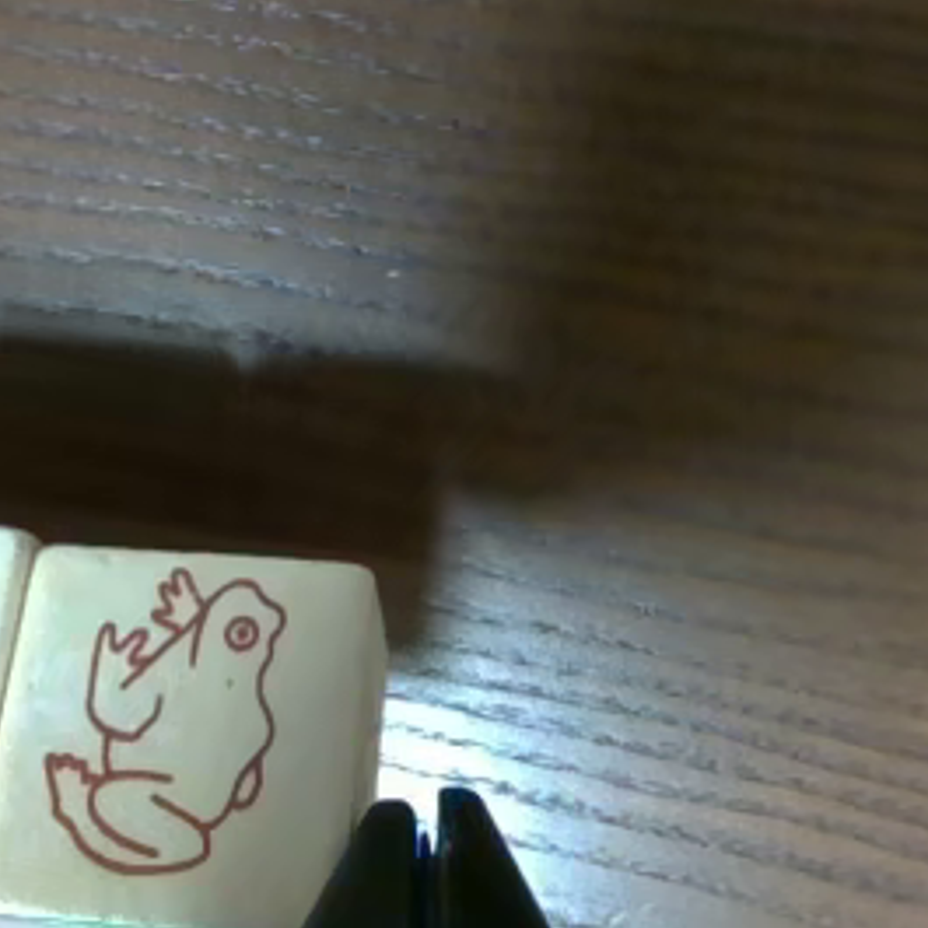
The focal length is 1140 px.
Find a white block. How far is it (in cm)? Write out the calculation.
Pixel: (190, 712)
Edge pixels: (3, 722), (372, 756)
Size in pixels = √((372 − 3)² + (756 − 722)²) = 371 px
Actual size ≈ 3.1 cm
Distance = focal length × actual size / size in pixels = 1140 × 3.1 / 371 = 9.5 cm
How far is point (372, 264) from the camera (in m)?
0.119
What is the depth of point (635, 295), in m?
0.117
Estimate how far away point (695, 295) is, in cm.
11.6
